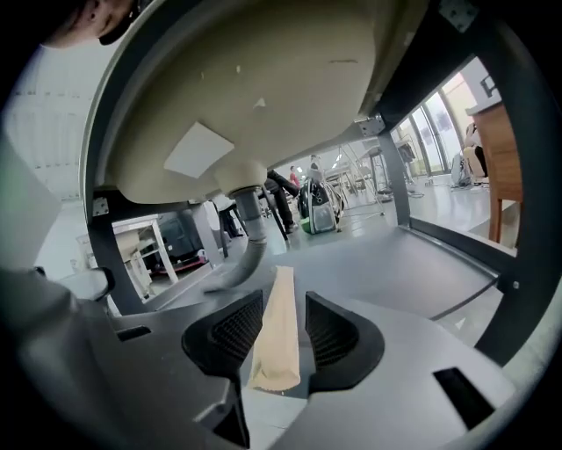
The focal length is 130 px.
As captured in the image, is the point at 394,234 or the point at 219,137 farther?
the point at 394,234

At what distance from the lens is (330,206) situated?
0.842 metres

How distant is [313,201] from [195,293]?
820mm

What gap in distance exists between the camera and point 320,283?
208mm

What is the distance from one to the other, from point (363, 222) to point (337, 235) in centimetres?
25.8

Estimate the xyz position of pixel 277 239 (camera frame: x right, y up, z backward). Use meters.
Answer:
(-0.034, -0.110, -1.168)

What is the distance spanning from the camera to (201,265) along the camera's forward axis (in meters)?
1.036

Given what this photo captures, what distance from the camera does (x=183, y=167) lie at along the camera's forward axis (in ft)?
0.430

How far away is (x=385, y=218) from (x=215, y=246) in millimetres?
1037

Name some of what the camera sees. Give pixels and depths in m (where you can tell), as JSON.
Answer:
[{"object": "grey pipe", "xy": [253, 237], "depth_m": 0.206}, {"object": "flat beige packet", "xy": [277, 338]}, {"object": "grey shelf", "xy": [378, 264], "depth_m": 0.200}, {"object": "green bag", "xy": [320, 211], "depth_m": 0.869}, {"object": "basin", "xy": [246, 89]}]

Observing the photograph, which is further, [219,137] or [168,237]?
[168,237]

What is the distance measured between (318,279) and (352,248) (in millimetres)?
133

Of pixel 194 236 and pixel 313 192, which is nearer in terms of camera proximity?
pixel 313 192

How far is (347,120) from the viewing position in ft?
0.465

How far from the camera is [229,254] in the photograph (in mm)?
1224

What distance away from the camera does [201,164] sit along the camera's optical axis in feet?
0.463

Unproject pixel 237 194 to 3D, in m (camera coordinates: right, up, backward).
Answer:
(-0.068, 0.050, -0.194)

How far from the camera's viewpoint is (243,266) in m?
0.212
